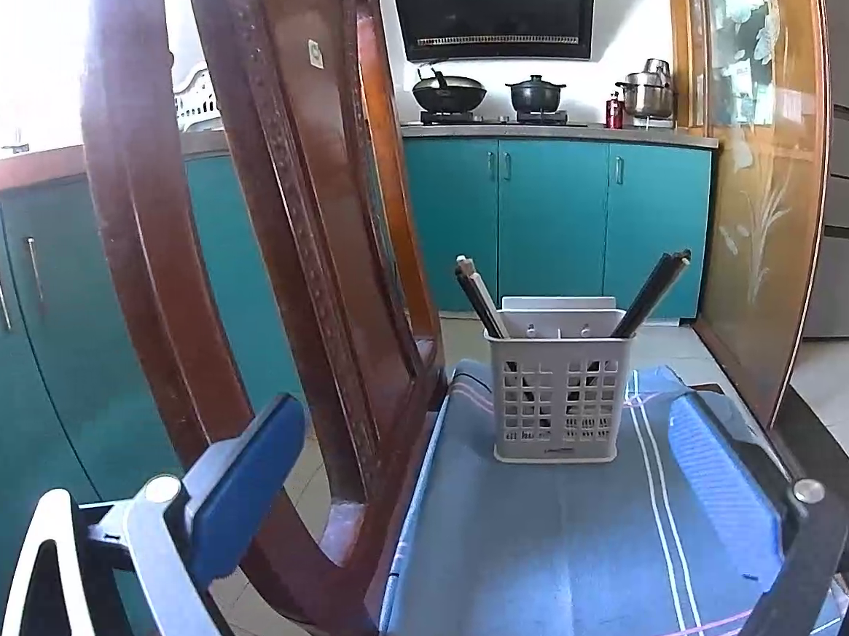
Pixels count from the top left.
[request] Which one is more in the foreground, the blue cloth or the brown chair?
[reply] The brown chair
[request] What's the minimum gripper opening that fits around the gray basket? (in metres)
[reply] 0.128 meters
